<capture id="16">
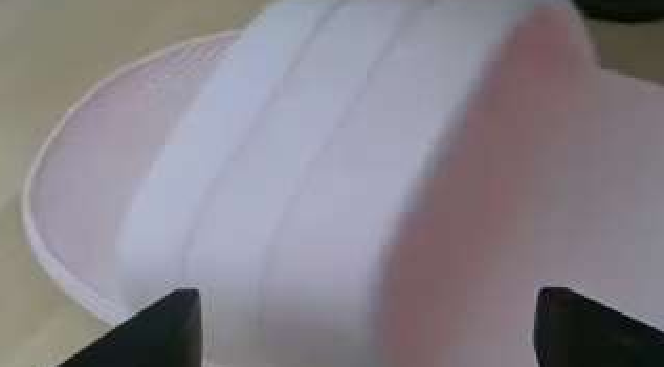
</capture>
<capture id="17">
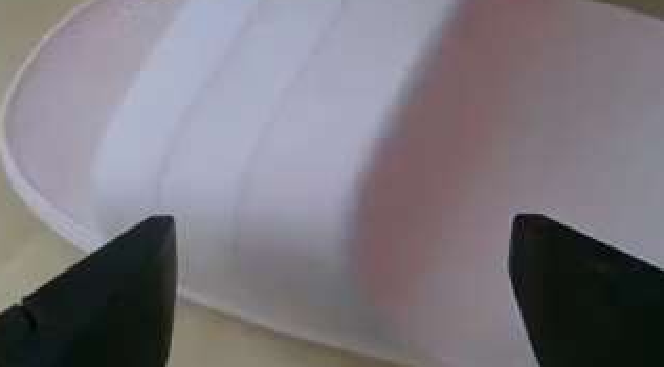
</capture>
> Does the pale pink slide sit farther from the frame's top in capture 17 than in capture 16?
No.
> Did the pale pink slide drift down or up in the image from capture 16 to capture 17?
Up.
